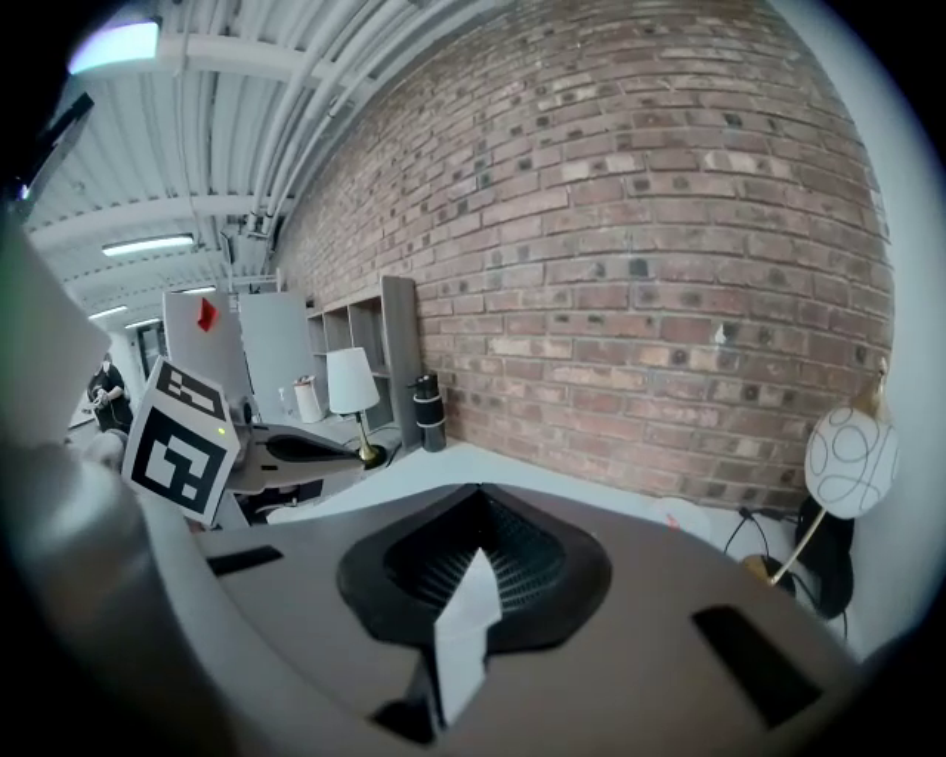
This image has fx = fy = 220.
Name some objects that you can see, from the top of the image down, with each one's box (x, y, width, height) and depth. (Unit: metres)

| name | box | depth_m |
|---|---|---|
| gray cubby shelf | [307, 276, 114, 173] | 0.668 |
| white table lamp | [327, 347, 59, 122] | 0.596 |
| black cylindrical bottle | [411, 373, 35, 79] | 0.665 |

